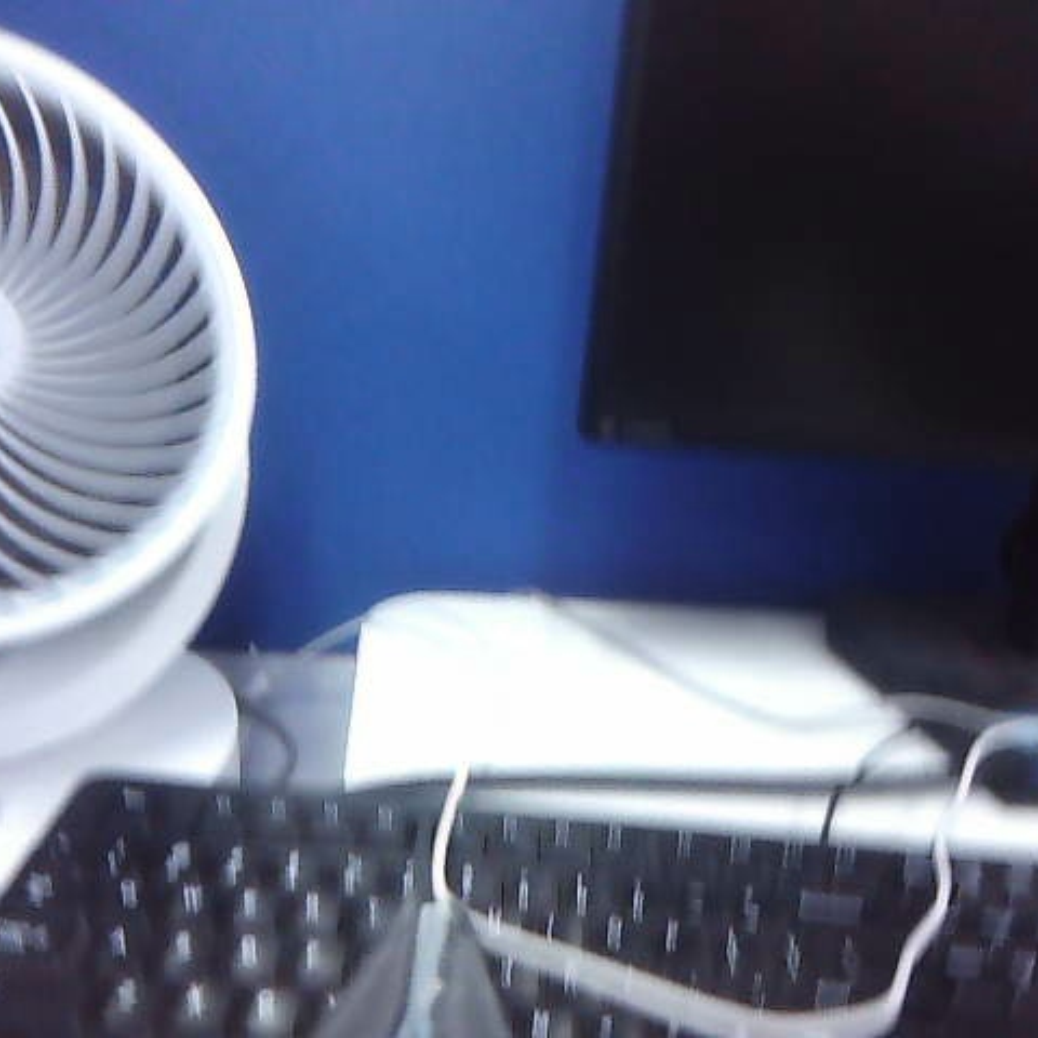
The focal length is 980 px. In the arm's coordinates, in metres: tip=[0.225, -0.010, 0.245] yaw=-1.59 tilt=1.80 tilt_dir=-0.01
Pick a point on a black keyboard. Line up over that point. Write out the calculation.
Black keyboard: at (171, 909)
Going straight down, the gripper lands: below the image
Error right in the image ≈ -0.093 m
Error up in the image ≈ 0.181 m
Image right, in the arm's axes = (cos(yaw), sin(yaw)) = (cos(-1.59), sin(-1.59)) = (-0.019, -1.000)
Image up, in the arm's axes = (-sin(yaw), cos(yaw)) = (1.000, -0.019)
Move = error right × image right + error up × image up = -0.093 × (-0.019, -1.000) + 0.181 × (1.000, -0.019) = (0.183, 0.090) m
New position = tip + move = (0.225, -0.010) + (0.183, 0.090) = (0.408, 0.080) m
Length of the move = √(0.183² + 0.090²) = 0.204 m
Lined up to begin with (within 0.02 m)? 0.204 ≥ 0.02, so no
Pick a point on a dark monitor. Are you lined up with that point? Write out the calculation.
Dark monitor: at (902, 228)
Going straight down, the gripper lands: below the image
Error right in the image ≈ 0.159 m
Error up in the image ≈ 0.348 m
Image right, in the arm's axes = (cos(yaw), sin(yaw)) = (cos(-1.59), sin(-1.59)) = (-0.019, -1.000)
Image up, in the arm's axes = (-sin(yaw), cos(yaw)) = (1.000, -0.019)
Move = error right × image right + error up × image up = 0.159 × (-0.019, -1.000) + 0.348 × (1.000, -0.019) = (0.345, -0.166) m
New position = tip + move = (0.225, -0.010) + (0.345, -0.166) = (0.570, -0.176) m
Length of the move = √(0.345² + (-0.166)²) = 0.383 m
Lined up (within 0.02 m)? 0.383 ≥ 0.02, so no
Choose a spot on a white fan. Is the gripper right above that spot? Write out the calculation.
White fan: at (37, 351)
Going straight down, the gripper lands: below the image
Error right in the image ≈ -0.156 m
Error up in the image ≈ 0.252 m
Image right, in the arm's axes = (cos(yaw), sin(yaw)) = (cos(-1.59), sin(-1.59)) = (-0.019, -1.000)
Image up, in the arm's axes = (-sin(yaw), cos(yaw)) = (1.000, -0.019)
Move = error right × image right + error up × image up = -0.156 × (-0.019, -1.000) + 0.252 × (1.000, -0.019) = (0.255, 0.151) m
New position = tip + move = (0.225, -0.010) + (0.255, 0.151) = (0.480, 0.141) m
Length of the move = √(0.255² + 0.151²) = 0.296 m
Lined up (within 0.02 m)? 0.296 ≥ 0.02, so no
